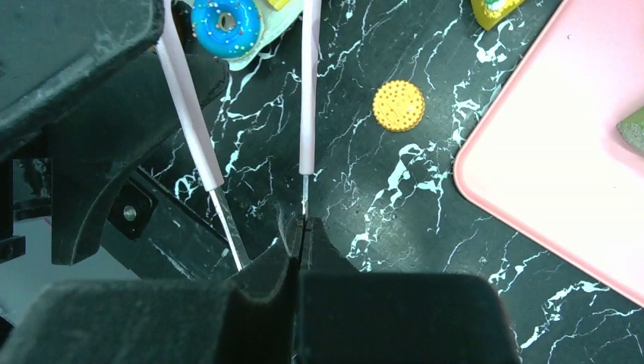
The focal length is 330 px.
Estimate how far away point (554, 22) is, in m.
0.27
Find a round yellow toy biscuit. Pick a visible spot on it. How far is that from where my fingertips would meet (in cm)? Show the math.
Where the fingertips would meet: at (305, 224), depth ~ 14.9 cm
Round yellow toy biscuit: at (399, 100), depth ~ 30.9 cm
Ahead = object depth - fingertip depth = 30.9 - 14.9 = 16.0 cm
Right of the fingertips ~ 8.0 cm
Down from the fingertips ~ -9.8 cm
Straight-line distance = sqrt(ahead**2 + right**2 + down**2) = sqrt(16.0**2 + 8.0**2 + (-9.8)**2) = 20.4 cm
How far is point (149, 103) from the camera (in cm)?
14.2
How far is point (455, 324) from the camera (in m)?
0.03
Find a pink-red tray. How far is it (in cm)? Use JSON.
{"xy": [548, 168], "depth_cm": 28.7}
